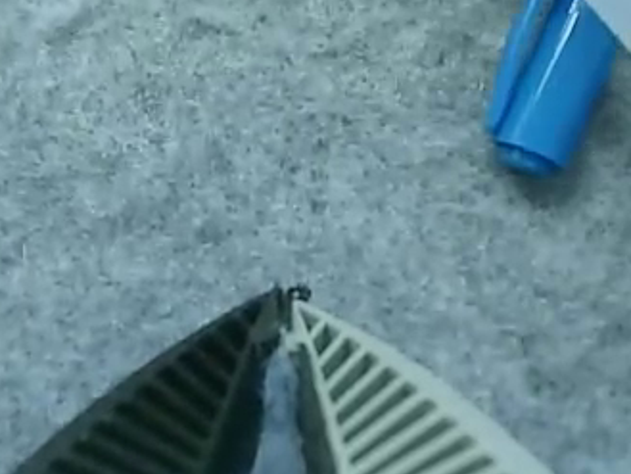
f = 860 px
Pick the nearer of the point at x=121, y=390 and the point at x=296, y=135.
point at x=121, y=390
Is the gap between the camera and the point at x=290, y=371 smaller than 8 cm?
no
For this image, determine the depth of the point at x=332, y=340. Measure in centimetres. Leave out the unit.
12
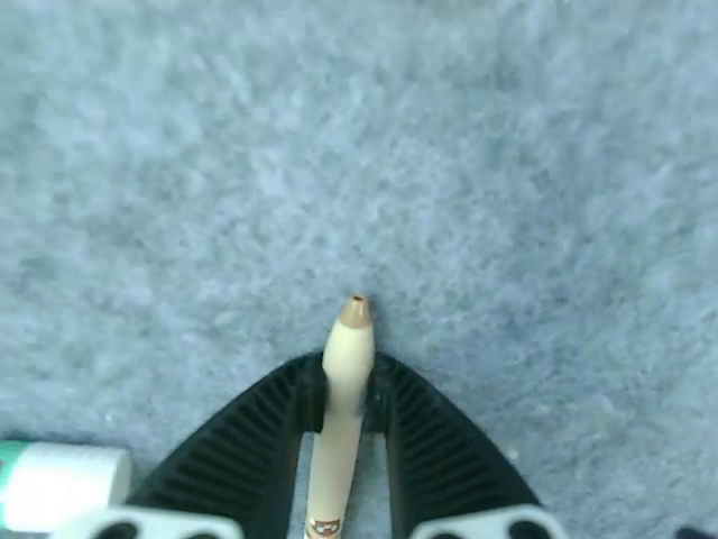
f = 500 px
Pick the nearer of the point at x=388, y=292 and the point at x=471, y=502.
point at x=471, y=502
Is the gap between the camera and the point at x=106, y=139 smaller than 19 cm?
yes
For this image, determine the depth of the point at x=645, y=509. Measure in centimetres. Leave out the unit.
16
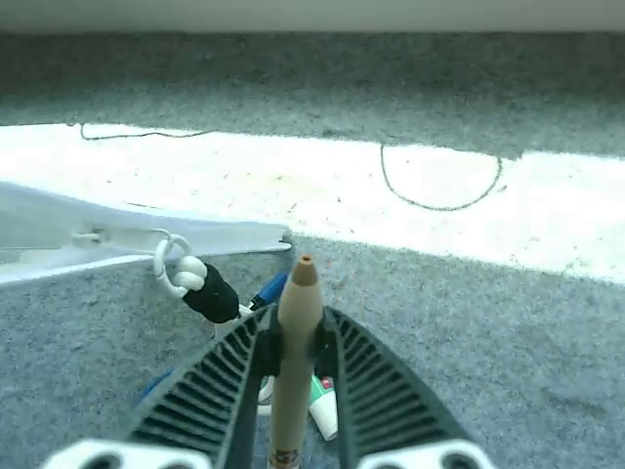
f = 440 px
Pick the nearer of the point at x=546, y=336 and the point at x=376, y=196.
point at x=546, y=336
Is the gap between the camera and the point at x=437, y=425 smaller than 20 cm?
yes
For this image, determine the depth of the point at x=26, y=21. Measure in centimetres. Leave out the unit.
55
